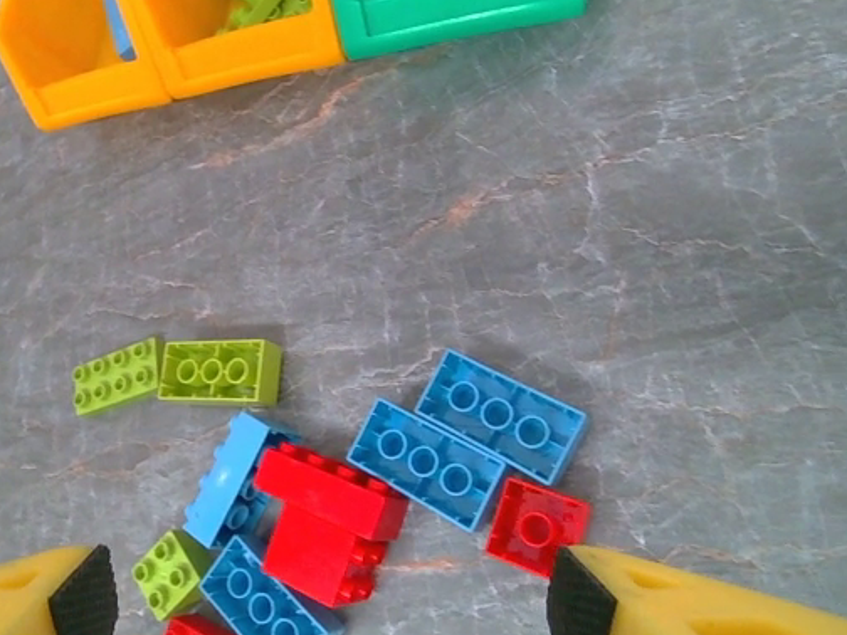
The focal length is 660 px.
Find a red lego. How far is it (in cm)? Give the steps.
Pixel: (540, 519)
Edges: (523, 567), (550, 491)
Size in pixels = √((550 − 523)² + (567 − 491)²) = 81 px
Real size ≈ 3.1 cm
Depth = focal length × real size ÷ size in pixels = 660 × 3.1 ÷ 81 = 25.3 cm
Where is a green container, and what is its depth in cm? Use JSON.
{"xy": [390, 14], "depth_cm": 32.9}
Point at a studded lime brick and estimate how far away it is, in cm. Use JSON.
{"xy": [125, 375], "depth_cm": 38.8}
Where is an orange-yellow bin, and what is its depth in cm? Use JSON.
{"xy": [49, 32], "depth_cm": 46.0}
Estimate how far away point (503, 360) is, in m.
0.299
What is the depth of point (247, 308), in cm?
37.2
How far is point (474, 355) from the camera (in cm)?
30.5
